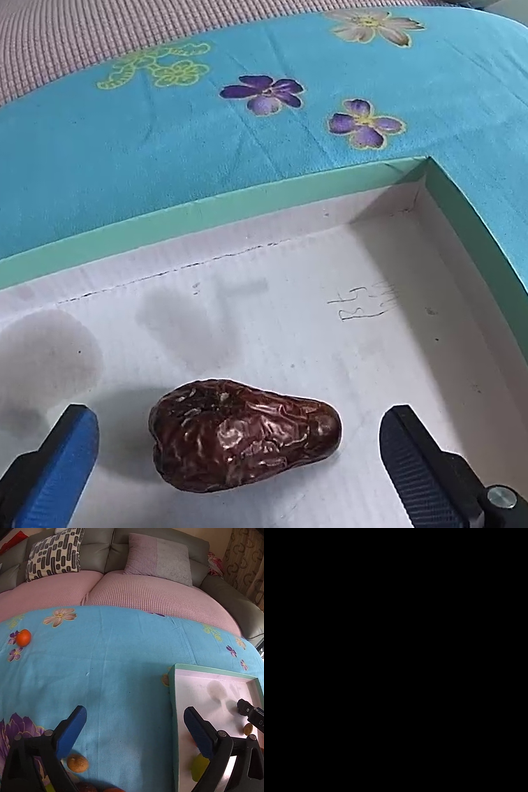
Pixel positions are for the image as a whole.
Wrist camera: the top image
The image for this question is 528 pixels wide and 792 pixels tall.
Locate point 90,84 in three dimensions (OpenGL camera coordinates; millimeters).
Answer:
(-120, 130, -268)

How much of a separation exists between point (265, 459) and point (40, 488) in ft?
0.209

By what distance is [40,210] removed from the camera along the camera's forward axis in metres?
0.201

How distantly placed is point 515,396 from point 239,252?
0.407 ft

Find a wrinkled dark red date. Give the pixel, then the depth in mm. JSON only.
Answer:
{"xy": [242, 444], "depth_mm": 110}

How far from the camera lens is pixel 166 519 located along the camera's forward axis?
11.8 cm

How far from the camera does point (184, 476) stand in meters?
0.108

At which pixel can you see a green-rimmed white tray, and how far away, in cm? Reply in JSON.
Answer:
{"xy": [126, 235], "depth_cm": 15.4}

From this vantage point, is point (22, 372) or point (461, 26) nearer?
point (22, 372)

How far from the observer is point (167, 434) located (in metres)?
0.110

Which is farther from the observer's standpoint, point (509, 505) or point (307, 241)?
point (307, 241)

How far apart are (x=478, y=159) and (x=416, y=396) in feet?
0.457

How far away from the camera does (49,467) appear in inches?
3.03

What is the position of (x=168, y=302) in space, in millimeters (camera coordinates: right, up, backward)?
(-38, -15, -164)

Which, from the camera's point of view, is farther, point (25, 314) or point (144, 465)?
point (25, 314)

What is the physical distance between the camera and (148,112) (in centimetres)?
24.1

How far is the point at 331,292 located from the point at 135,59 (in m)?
0.235

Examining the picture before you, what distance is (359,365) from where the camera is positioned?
0.482ft

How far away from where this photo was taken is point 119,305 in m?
0.164
